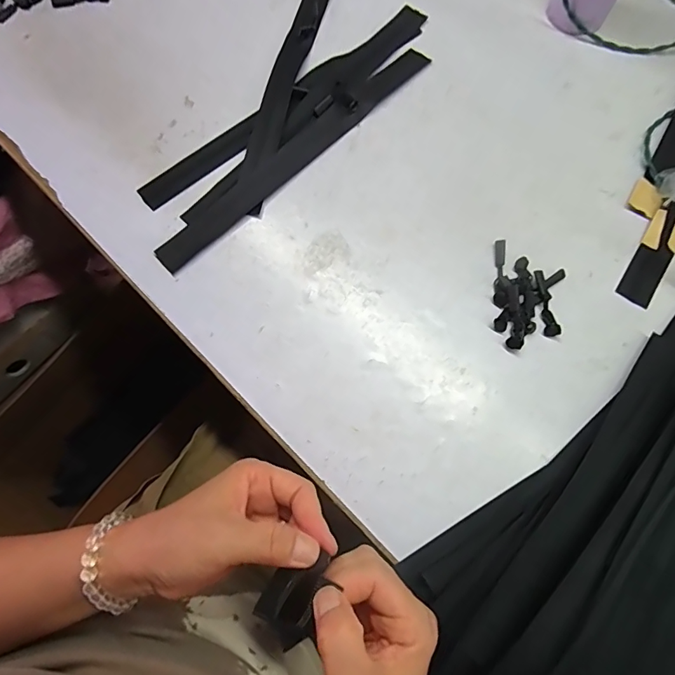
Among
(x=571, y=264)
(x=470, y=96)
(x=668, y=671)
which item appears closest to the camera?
(x=668, y=671)

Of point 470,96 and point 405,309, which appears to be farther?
point 470,96

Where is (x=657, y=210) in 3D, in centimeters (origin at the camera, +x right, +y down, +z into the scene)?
(30.3, -12.0, 40.7)

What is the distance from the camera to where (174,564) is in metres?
0.240

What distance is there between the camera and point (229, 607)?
0.341 metres

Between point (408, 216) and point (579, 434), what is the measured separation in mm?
247

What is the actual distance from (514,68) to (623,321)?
0.296 m

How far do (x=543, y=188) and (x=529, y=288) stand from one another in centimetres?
11.6

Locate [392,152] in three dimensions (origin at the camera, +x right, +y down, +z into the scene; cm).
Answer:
(5.6, -19.0, 44.0)

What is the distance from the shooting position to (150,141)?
436mm

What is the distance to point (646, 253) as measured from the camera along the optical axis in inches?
15.77

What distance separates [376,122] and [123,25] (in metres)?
0.303

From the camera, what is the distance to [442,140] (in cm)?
44.5

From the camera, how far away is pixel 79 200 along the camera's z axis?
41.9cm

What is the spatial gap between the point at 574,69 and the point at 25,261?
747mm

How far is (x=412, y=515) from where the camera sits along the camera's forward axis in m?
0.345

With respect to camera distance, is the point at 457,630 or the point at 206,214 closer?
the point at 457,630

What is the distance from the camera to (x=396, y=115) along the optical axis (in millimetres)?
450

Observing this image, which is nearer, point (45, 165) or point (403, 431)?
point (403, 431)

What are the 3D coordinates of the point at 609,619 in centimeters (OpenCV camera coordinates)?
(19.4, 20.2, 30.8)

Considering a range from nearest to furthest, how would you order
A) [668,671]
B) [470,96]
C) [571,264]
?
[668,671]
[571,264]
[470,96]

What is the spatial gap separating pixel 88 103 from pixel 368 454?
1.502 ft

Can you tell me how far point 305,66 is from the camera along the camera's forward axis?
46.0 centimetres
